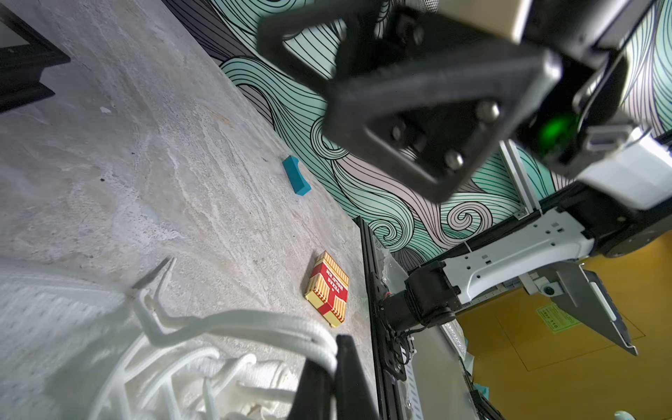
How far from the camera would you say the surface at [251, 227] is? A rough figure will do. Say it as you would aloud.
Thirty-one centimetres.

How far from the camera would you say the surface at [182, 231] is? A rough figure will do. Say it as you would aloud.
Twenty-three centimetres.

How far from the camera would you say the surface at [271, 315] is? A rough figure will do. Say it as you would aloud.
Nine centimetres.

